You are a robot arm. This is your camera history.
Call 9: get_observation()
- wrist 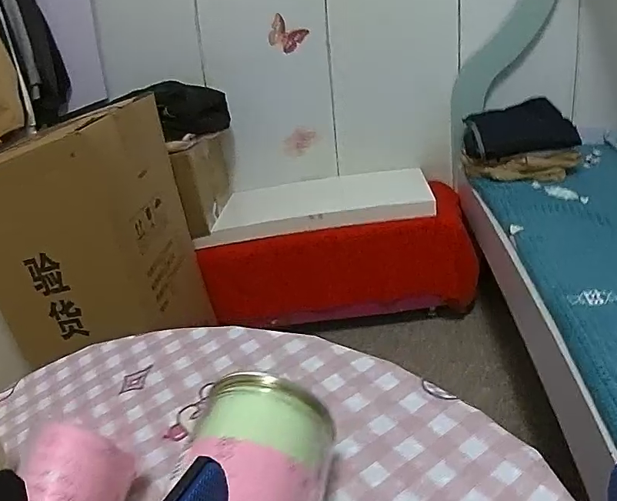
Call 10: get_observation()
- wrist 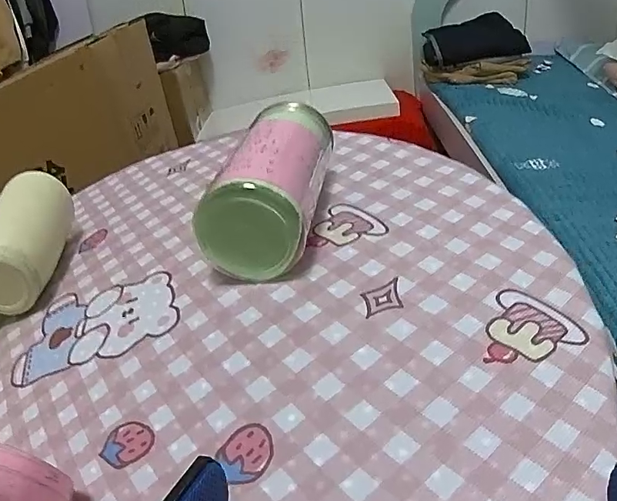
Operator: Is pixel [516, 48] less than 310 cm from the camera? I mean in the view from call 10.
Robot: Yes
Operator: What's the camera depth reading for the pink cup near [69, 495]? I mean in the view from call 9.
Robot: 19.0 cm
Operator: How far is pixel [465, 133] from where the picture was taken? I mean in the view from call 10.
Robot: 115.1 cm
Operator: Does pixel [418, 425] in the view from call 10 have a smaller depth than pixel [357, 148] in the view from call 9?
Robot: Yes
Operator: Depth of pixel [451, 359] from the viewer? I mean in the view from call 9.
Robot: 125.1 cm
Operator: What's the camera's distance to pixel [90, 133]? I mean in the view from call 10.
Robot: 99.8 cm
